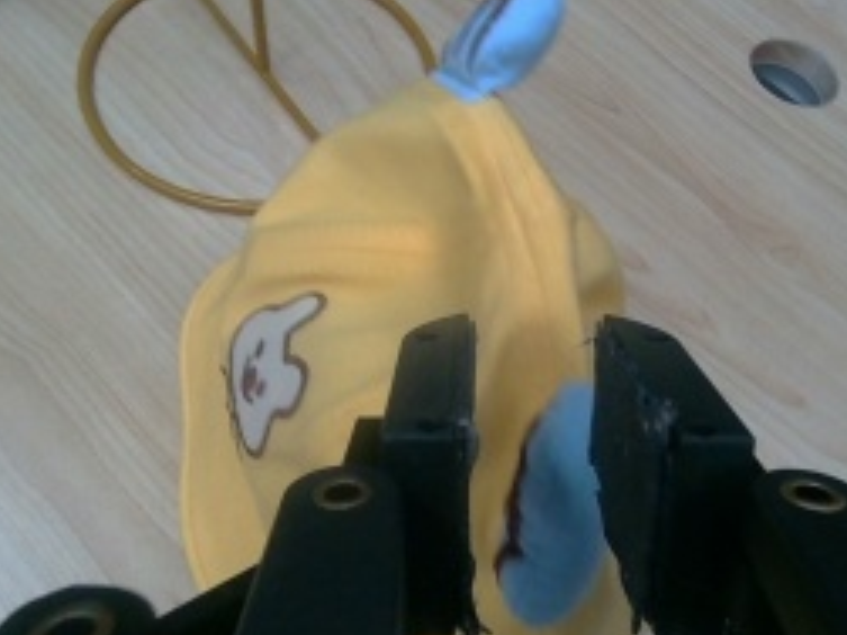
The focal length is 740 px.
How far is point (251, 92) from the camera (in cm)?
33.4
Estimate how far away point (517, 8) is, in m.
0.174
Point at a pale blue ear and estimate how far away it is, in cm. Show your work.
Position in the image: (501, 45)
Edge pixels: (475, 10), (533, 67)
Size in the image = √((533 - 475)² + (67 - 10)²) = 81 px
Physical size ≈ 2.0 cm
Depth = focal length · physical size / size in the image = 740 · 2.0 / 81 = 18.3 cm
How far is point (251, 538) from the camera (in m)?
0.232
